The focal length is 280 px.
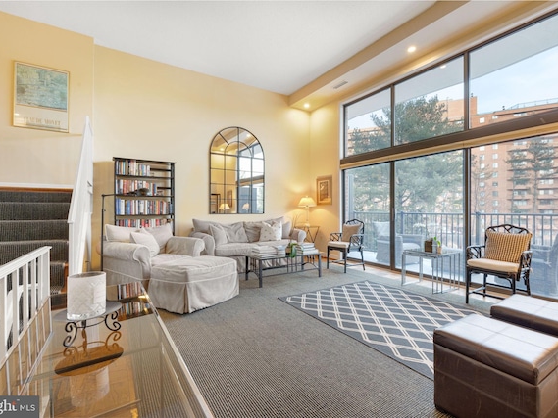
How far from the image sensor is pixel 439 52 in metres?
4.22

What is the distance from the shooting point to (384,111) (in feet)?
17.1

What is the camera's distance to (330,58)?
4.98 metres

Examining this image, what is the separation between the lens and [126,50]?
15.7 ft

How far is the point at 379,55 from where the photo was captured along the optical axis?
176 inches

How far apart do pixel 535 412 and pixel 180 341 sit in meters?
2.28

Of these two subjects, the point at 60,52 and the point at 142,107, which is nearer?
the point at 60,52

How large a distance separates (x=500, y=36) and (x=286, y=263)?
178 inches

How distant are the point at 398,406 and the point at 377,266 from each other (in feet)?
12.7

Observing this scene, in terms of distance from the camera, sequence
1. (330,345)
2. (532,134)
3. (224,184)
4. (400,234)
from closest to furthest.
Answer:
(330,345) < (532,134) < (400,234) < (224,184)

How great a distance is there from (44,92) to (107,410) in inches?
180

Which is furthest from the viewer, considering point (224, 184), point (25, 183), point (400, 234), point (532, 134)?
point (224, 184)

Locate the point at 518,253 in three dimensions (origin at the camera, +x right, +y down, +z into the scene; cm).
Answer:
(269, 49, 312)

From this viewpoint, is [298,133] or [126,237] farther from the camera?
[298,133]

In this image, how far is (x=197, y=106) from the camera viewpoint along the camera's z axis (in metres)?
5.51

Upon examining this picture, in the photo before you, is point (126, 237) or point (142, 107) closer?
point (126, 237)

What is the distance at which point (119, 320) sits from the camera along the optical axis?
1.79m

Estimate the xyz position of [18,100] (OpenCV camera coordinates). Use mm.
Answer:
(-3524, -1474, 3924)

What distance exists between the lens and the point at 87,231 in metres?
4.12

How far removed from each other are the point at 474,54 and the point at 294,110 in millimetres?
3678

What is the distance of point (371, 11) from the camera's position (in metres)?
3.76

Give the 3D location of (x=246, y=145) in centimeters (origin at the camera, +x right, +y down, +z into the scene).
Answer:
(-68, -136, 605)

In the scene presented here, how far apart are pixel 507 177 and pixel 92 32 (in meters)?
6.12
